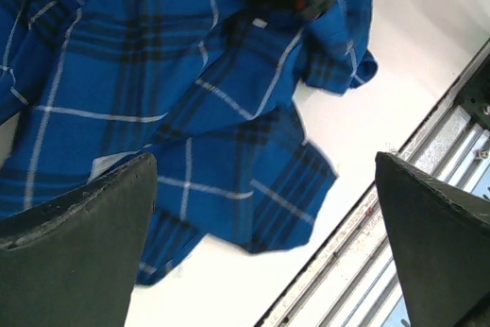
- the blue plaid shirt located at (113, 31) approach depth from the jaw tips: 15.3 cm
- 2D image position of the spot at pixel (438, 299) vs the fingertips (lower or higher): lower
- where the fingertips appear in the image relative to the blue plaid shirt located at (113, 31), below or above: below
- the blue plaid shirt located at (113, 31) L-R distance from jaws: 12.0 cm to the left
